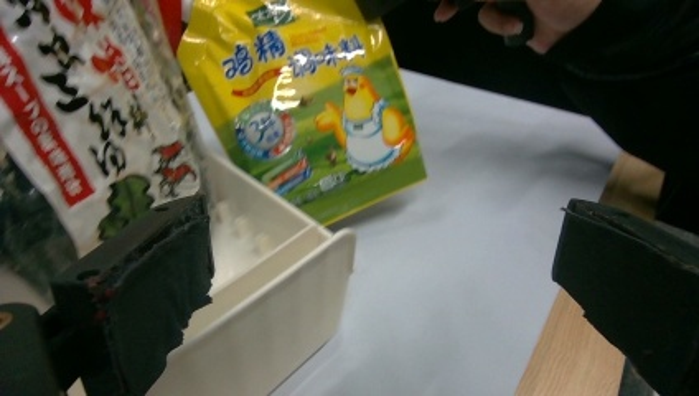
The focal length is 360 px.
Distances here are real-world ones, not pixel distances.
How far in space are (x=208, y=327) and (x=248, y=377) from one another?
0.050 m

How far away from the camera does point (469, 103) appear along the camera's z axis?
512mm

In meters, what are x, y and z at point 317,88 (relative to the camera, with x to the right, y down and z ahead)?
(-0.024, -0.080, 0.261)

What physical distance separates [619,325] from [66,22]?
0.201 m

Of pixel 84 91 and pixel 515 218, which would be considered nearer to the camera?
pixel 84 91

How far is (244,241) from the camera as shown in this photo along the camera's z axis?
0.844ft

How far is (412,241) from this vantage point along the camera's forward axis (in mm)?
274

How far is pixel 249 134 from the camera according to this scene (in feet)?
0.831

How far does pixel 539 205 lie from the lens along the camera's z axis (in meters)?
0.320

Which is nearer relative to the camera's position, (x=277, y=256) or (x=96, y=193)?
(x=96, y=193)

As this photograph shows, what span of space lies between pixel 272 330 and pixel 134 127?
112 millimetres

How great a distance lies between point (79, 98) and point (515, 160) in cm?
37.4

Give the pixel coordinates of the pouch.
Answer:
(319,99)

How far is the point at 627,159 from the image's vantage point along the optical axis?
0.413m

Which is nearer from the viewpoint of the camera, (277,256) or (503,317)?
(277,256)

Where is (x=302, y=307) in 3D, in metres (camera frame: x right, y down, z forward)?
(-0.020, 0.046, 0.149)

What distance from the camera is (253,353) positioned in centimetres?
13.6

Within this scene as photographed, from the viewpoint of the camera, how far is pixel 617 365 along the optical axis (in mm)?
206
